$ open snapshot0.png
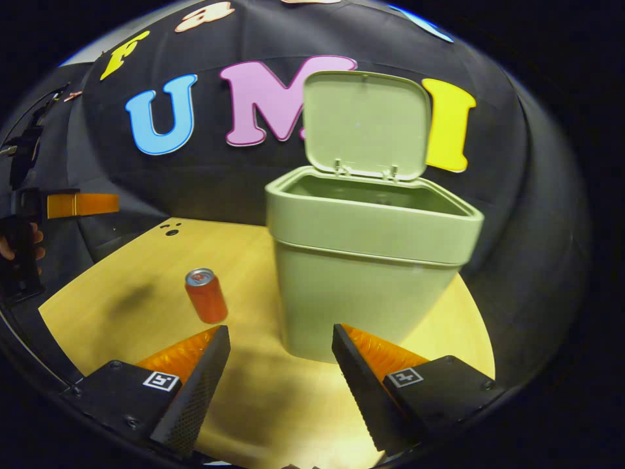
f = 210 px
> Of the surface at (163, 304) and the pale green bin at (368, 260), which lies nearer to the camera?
The pale green bin at (368, 260).
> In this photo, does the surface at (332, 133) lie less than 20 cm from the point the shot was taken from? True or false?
False.
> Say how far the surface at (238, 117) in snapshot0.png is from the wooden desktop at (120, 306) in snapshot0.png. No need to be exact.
64 cm.
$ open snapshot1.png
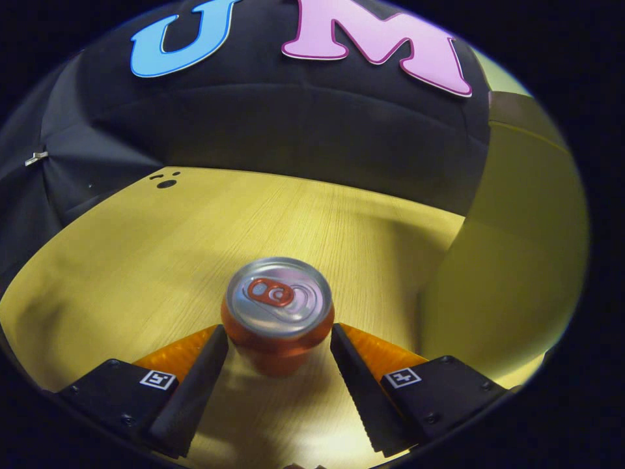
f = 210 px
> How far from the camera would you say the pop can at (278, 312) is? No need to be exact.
9 cm.
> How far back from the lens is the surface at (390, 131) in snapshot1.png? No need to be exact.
35 cm.
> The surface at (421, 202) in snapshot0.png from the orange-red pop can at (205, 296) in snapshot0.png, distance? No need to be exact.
39 cm.
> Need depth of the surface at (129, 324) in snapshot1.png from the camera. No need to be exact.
15 cm.
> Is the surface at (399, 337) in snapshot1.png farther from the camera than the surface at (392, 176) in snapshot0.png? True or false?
False.
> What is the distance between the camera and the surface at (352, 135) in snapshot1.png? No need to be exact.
38 cm.
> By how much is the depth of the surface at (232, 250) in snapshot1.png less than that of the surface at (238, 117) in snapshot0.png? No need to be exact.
17 cm.
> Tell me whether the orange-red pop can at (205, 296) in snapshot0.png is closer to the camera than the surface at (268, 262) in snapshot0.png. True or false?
True.
